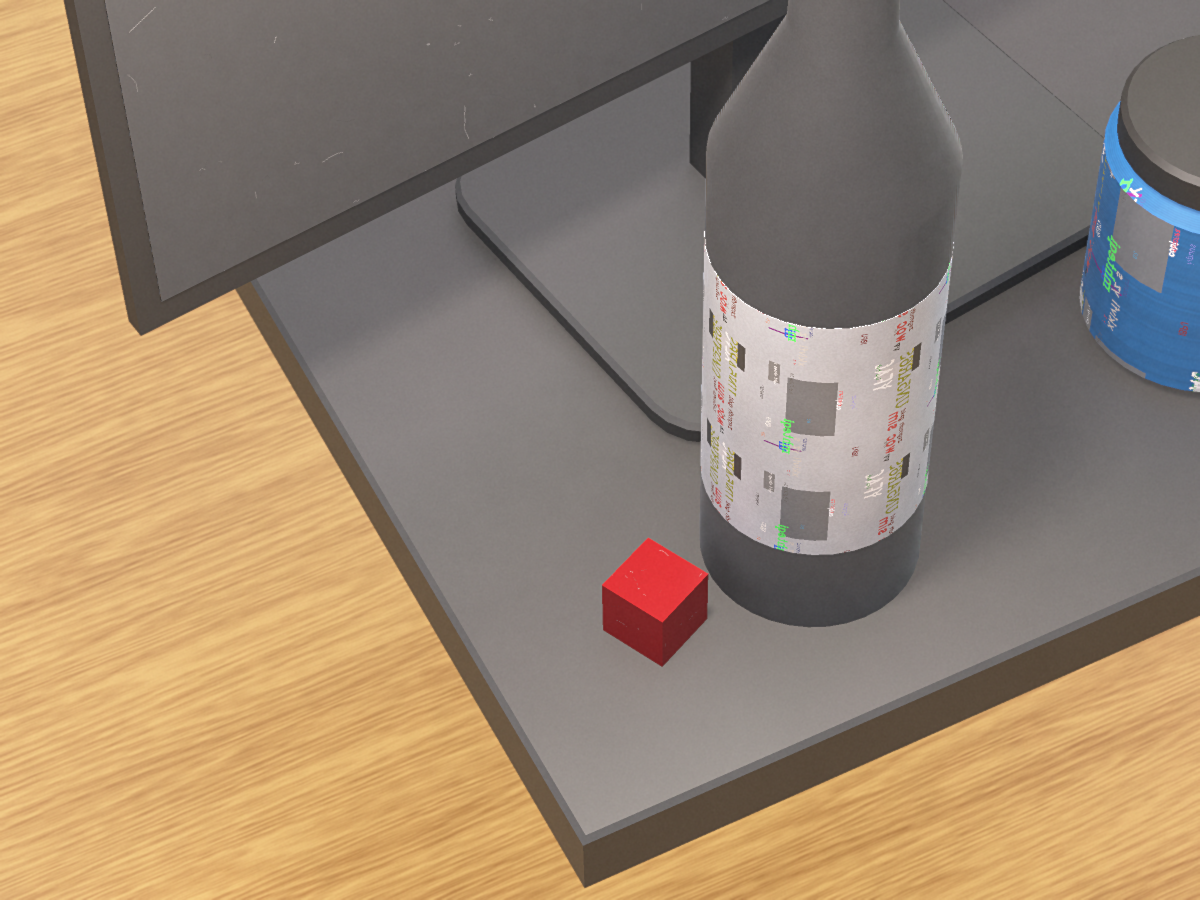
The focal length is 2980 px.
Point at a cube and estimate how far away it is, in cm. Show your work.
Location: (655, 601)
Edge pixels: (627, 645), (681, 558)
Apparent size = √((681 − 627)² + (645 − 558)²) = 102 px
Actual size ≈ 3.5 cm
Distance from the camera = focal length × actual size ÷ apparent size = 2980 × 3.5 ÷ 102 = 102.3 cm
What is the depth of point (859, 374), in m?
0.91
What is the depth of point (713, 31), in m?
1.03
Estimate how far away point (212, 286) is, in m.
0.96
